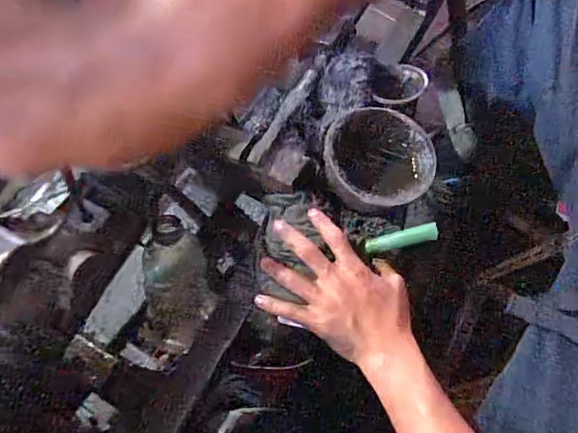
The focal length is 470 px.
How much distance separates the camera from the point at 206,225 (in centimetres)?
64.0

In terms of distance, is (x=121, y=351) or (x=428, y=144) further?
(x=121, y=351)

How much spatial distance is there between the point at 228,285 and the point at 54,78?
478 millimetres

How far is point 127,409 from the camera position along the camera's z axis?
22.65 inches

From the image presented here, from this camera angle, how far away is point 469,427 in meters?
0.403

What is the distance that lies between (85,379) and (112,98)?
0.455m

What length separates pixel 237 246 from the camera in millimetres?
647

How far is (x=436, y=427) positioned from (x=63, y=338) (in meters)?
0.410

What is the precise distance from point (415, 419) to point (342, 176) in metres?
0.250

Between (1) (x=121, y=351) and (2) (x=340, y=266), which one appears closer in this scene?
(2) (x=340, y=266)

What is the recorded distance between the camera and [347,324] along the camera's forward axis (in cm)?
46.4

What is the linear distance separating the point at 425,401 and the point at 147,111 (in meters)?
0.356

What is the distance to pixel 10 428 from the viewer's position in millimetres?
522

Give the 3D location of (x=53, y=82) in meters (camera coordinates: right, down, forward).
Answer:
(-0.084, -0.050, 0.185)

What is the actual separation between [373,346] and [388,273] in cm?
8.0

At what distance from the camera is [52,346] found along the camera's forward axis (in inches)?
22.47

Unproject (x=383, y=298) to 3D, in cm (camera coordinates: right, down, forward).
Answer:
(10.0, 8.2, 48.0)

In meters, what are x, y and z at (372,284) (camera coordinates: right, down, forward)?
(0.089, 0.068, 0.484)

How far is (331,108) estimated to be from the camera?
547 millimetres

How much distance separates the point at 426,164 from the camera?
1.734 ft
